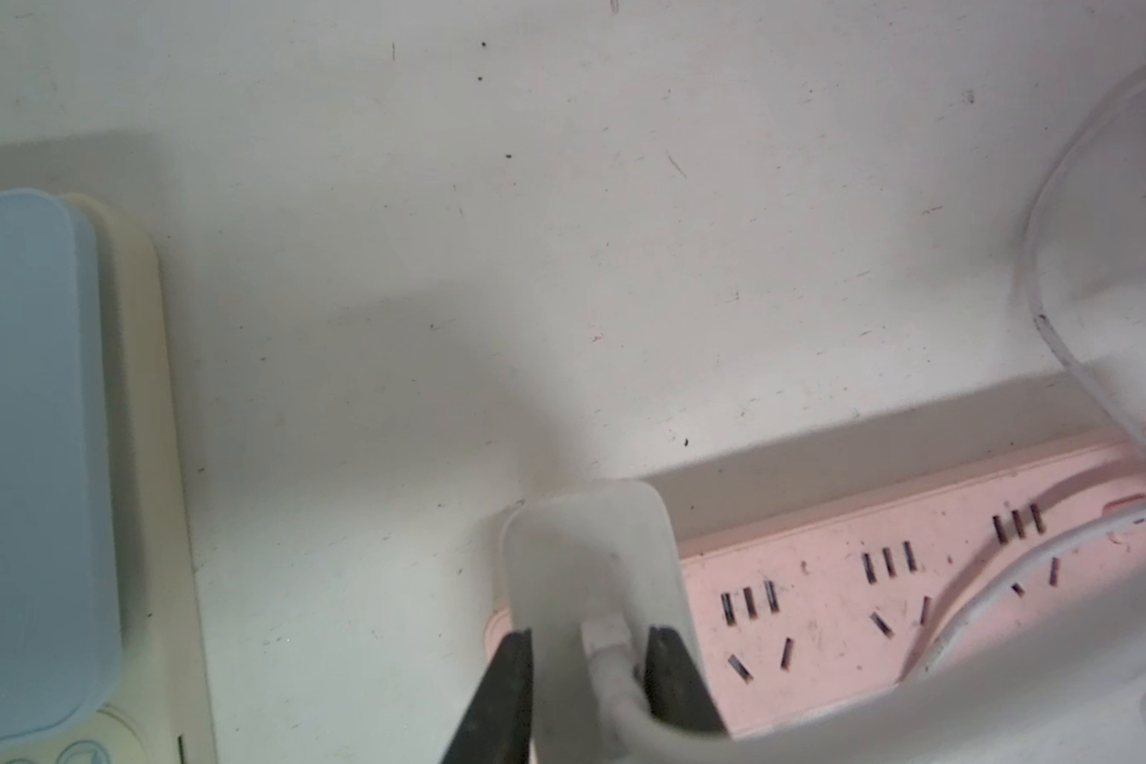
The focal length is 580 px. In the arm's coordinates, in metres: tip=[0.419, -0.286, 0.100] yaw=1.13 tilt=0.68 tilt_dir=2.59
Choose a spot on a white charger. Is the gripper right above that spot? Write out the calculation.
White charger: at (581, 556)
Going straight down, the gripper lands at: (592, 659)
Offset right in the image ≈ -0.001 m
Offset up in the image ≈ 0.015 m
Image right, in the arm's axes = (cos(yaw), sin(yaw)) = (cos(1.13), sin(1.13)) = (0.427, 0.904)
Image up, in the arm's axes = (-sin(yaw), cos(yaw)) = (-0.904, 0.427)
Move = offset right × image right + offset up × image up = -0.001 × (0.427, 0.904) + 0.015 × (-0.904, 0.427) = (-0.014, 0.006) m
Goal = tip + move = (0.419, -0.286) + (-0.014, 0.006) = (0.405, -0.280) m
Distance to move = √((-0.014)² + 0.006²) = 0.015 m
Lined up (within 0.02 m)? 0.015 < 0.02, so yes
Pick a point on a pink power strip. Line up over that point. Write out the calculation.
Pink power strip: at (891, 629)
Going straight down, the gripper lands at: (592, 659)
Offset right in the image ≈ 0.090 m
Offset up in the image ≈ -0.012 m (measured parallel to the ground, though from here the point appears above the landing spot)
Image right, in the arm's axes = (cos(yaw), sin(yaw)) = (cos(1.13), sin(1.13)) = (0.427, 0.904)
Image up, in the arm's axes = (-sin(yaw), cos(yaw)) = (-0.904, 0.427)
Move = offset right × image right + offset up × image up = 0.090 × (0.427, 0.904) + (-0.012) × (-0.904, 0.427) = (0.049, 0.076) m
Goal = tip + move = (0.419, -0.286) + (0.049, 0.076) = (0.468, -0.210) m
Distance to move = √(0.049² + 0.076²) = 0.090 m
Lined up before moving (within 0.02 m)? 0.090 ≥ 0.02, so no
